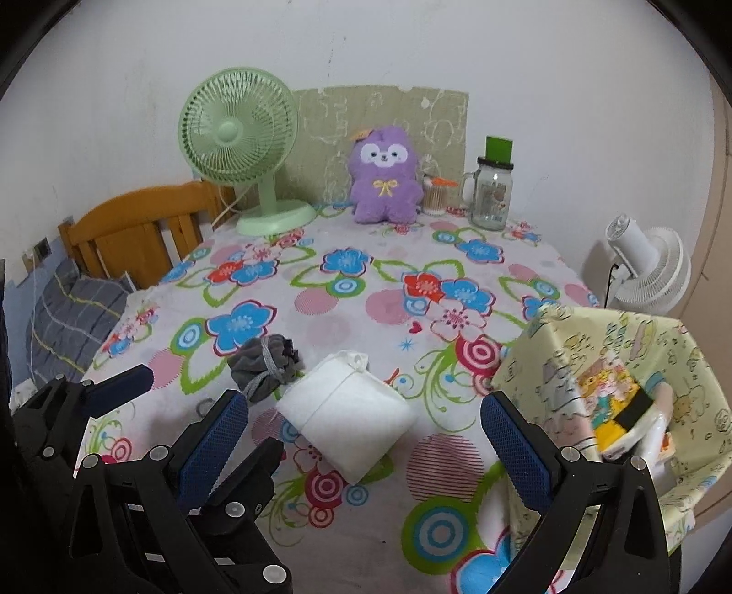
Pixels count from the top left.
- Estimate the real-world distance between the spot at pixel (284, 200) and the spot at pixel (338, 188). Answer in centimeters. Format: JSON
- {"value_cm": 12.9}
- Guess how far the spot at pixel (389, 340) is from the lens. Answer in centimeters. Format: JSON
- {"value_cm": 27.7}
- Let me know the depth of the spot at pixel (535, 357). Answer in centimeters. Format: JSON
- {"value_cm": 14.7}
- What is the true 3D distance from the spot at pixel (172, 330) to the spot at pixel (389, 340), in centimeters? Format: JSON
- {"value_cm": 26.4}
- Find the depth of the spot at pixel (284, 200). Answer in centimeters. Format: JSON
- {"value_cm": 60.2}
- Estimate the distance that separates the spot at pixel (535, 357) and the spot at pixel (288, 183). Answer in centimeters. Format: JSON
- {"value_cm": 63.6}
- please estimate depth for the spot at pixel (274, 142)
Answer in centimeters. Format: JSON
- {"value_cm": 36.9}
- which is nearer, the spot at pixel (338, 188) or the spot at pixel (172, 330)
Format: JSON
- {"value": "spot at pixel (172, 330)"}
